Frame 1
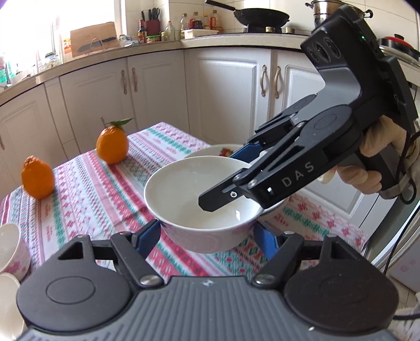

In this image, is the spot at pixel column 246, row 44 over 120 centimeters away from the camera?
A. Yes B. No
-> B
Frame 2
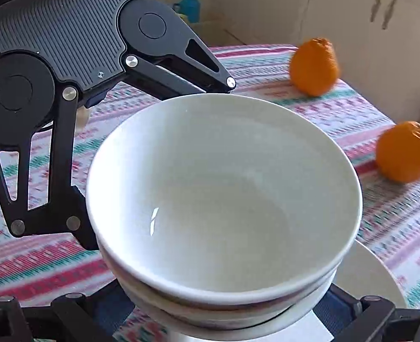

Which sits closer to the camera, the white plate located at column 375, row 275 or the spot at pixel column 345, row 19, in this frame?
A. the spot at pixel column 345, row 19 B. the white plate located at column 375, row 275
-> B
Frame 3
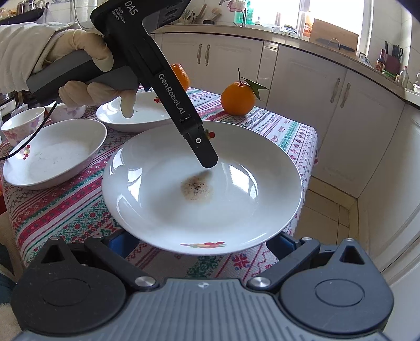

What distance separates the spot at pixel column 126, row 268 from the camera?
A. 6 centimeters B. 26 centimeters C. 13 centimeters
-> A
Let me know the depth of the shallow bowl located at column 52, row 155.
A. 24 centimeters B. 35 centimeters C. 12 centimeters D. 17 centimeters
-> A
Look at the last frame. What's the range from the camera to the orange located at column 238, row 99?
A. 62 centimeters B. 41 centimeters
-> B
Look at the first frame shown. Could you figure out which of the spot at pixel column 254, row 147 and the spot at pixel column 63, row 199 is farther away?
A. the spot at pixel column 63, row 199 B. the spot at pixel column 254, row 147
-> A
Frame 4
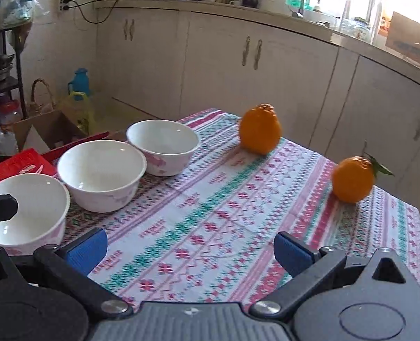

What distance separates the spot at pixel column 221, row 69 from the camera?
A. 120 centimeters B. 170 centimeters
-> A
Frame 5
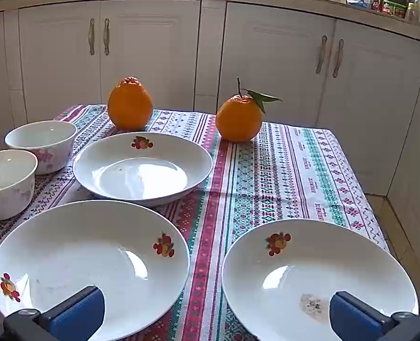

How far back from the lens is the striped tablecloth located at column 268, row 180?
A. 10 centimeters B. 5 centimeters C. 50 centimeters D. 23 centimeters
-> C
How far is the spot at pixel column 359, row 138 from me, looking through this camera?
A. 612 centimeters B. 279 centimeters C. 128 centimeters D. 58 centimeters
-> C
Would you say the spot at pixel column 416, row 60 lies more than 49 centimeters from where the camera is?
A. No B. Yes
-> B
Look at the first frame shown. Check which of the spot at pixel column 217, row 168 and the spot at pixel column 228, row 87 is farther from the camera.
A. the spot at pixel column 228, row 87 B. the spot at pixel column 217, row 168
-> A
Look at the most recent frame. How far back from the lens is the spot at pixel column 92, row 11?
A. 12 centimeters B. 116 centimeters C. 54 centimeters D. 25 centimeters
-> B
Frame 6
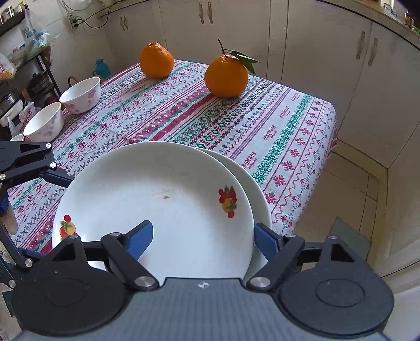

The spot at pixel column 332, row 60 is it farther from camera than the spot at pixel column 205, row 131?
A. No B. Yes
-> B
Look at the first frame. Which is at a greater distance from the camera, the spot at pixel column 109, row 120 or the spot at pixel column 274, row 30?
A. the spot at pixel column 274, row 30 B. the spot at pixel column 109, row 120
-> B
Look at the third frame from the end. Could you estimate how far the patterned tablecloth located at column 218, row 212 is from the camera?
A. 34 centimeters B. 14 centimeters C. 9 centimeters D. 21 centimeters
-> A
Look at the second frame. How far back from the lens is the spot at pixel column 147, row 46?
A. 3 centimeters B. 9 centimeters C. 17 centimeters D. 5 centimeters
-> C
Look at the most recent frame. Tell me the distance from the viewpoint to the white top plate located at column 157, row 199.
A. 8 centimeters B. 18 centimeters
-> B
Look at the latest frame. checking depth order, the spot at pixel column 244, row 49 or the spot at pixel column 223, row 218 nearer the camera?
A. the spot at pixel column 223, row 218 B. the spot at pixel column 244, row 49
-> A
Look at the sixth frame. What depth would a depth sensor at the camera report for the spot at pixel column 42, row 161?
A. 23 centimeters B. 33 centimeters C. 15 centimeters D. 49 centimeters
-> C
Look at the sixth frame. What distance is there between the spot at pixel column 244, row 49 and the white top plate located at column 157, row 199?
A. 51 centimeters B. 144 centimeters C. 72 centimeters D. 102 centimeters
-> D
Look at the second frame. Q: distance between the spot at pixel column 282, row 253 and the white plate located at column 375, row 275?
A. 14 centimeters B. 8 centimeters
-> A
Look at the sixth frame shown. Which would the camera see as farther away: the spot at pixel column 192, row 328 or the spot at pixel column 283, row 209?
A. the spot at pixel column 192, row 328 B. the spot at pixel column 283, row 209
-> B
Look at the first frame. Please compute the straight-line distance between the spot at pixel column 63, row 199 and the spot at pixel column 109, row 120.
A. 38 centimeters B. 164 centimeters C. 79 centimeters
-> C
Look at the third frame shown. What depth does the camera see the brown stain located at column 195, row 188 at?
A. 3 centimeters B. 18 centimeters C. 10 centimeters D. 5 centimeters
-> B
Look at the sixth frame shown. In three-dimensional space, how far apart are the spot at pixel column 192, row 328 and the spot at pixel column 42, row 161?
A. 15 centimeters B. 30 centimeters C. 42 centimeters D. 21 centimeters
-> D
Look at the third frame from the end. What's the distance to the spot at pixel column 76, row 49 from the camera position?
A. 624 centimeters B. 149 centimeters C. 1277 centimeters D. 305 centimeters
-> B
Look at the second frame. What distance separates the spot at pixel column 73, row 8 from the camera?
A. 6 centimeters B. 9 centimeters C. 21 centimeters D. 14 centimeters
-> D
